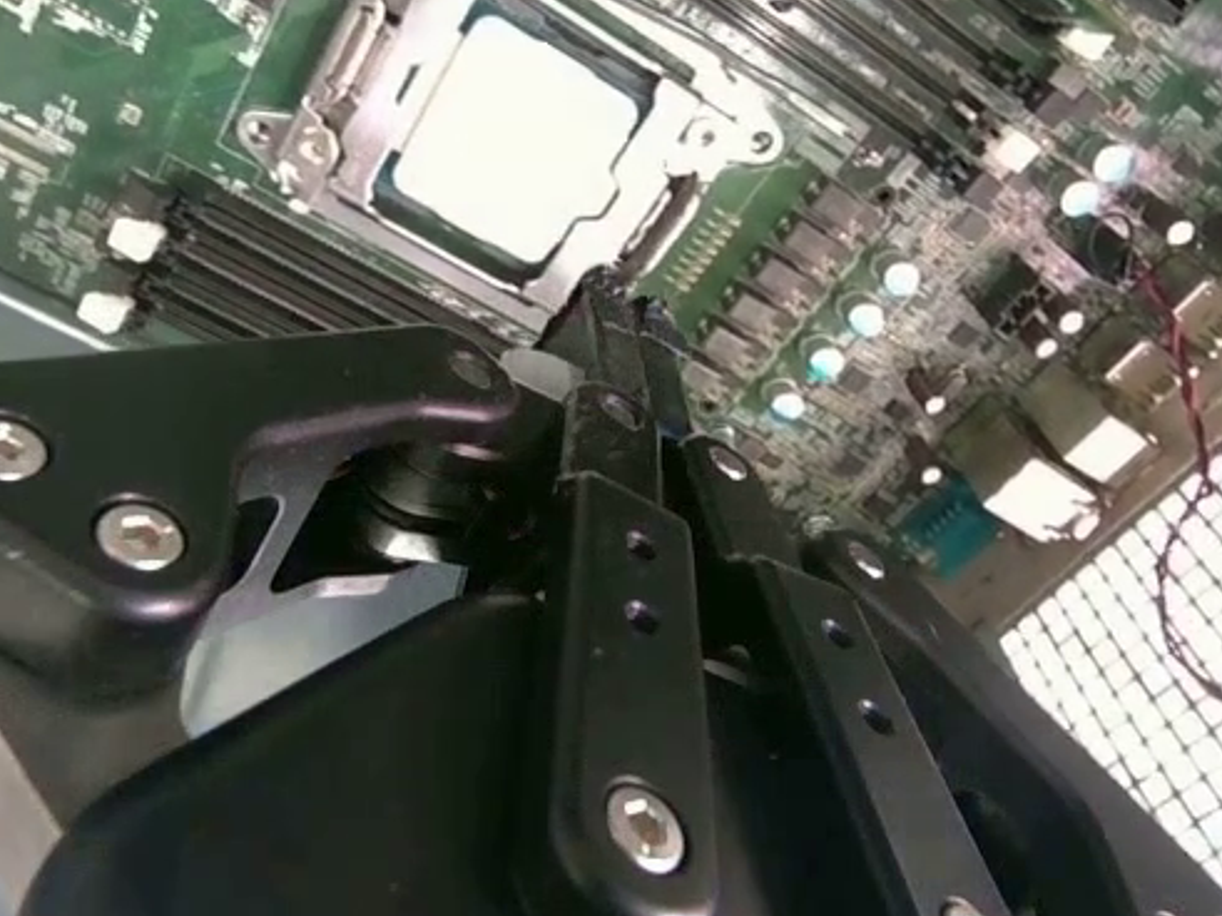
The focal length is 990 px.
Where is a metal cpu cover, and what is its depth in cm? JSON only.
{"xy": [474, 128], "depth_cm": 20.6}
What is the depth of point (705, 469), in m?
0.120
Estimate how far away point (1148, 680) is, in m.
0.206
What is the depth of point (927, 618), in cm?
11.0
